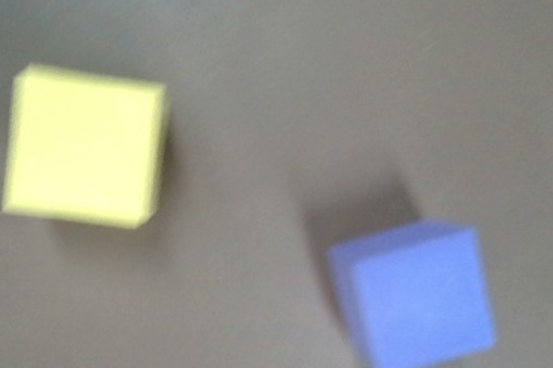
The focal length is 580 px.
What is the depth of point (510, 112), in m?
0.324
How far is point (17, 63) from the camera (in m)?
0.306
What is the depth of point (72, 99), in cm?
25.0
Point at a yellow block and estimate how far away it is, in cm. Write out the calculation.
Location: (87, 134)
Edge pixels: (76, 219), (94, 74)
Span in the image = sqrt((94 - 76)^2 + (219 - 74)^2) = 146 px
Physical span: about 6.3 cm
Depth = focal length * physical span / span in the image = 580 * 6.3 / 146 = 25.0 cm
